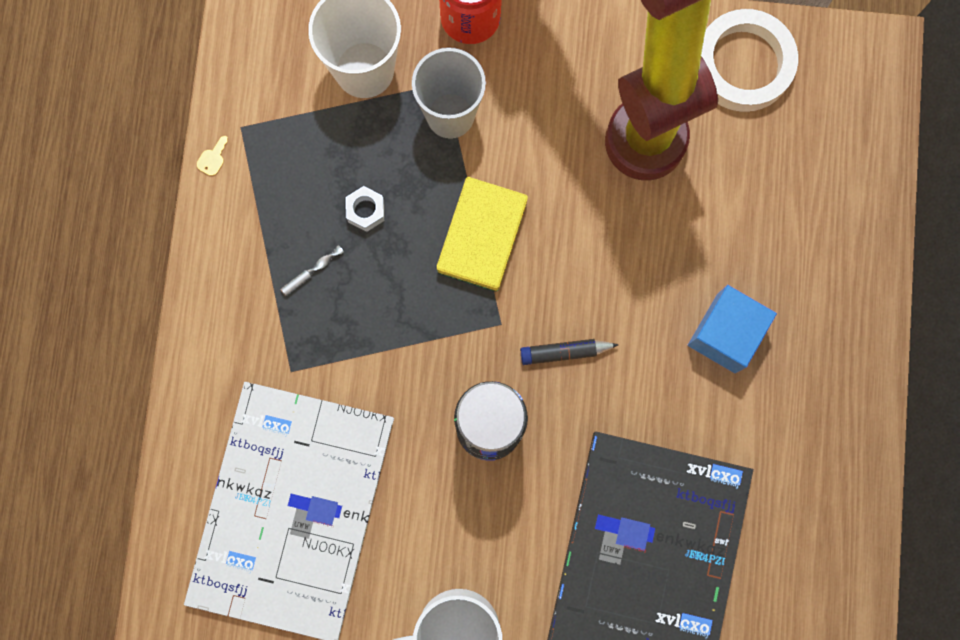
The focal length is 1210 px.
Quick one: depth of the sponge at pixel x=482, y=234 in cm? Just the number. 127
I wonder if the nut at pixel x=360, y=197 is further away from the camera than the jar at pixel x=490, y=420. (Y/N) Y
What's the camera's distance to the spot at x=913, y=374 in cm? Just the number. 126
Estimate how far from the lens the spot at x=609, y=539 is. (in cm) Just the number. 122
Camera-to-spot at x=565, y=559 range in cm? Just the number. 123
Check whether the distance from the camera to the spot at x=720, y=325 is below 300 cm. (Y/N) Y
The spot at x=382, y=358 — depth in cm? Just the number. 127
